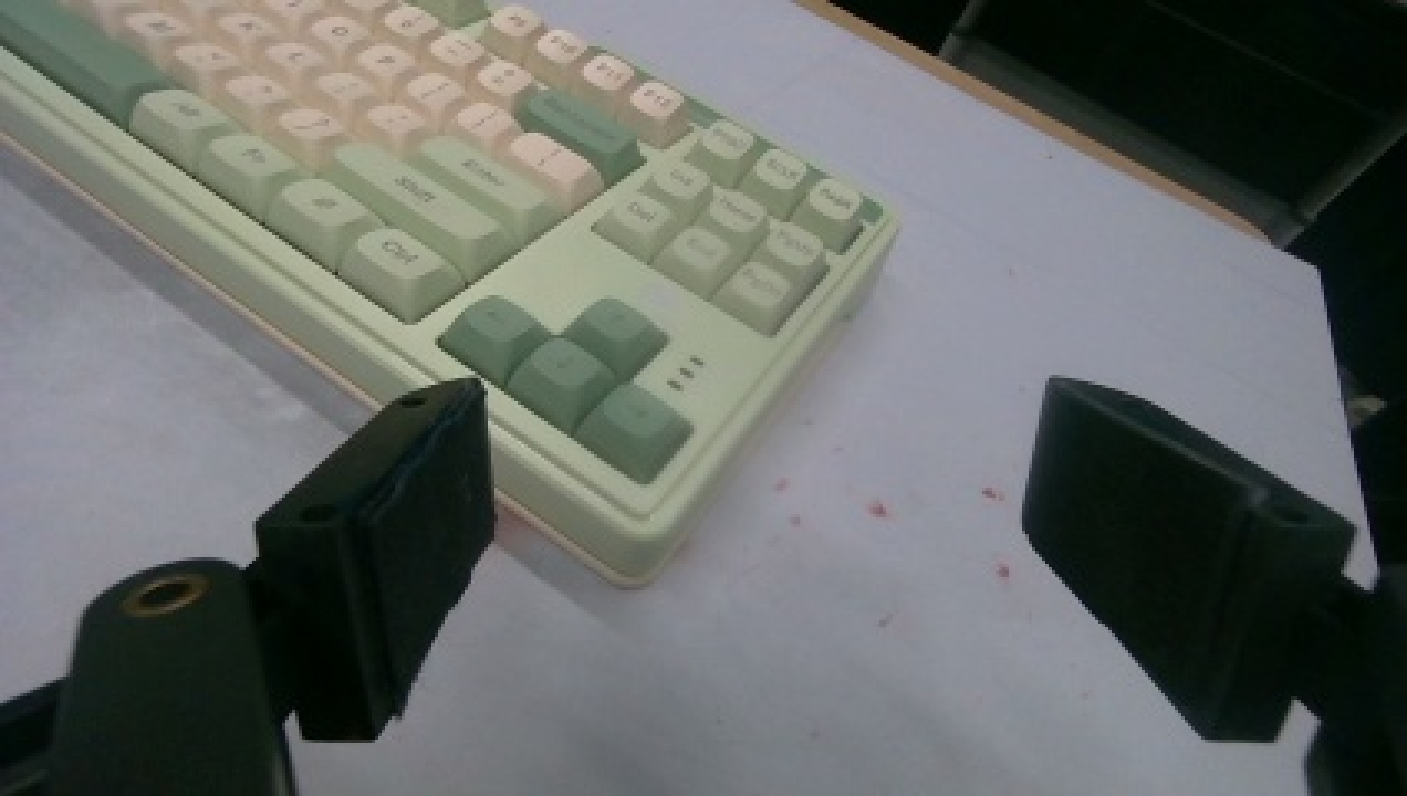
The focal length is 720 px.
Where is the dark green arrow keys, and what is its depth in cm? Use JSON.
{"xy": [572, 376], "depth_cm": 15.4}
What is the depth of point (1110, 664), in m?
0.182
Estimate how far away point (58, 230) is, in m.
0.178
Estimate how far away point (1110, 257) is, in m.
0.333
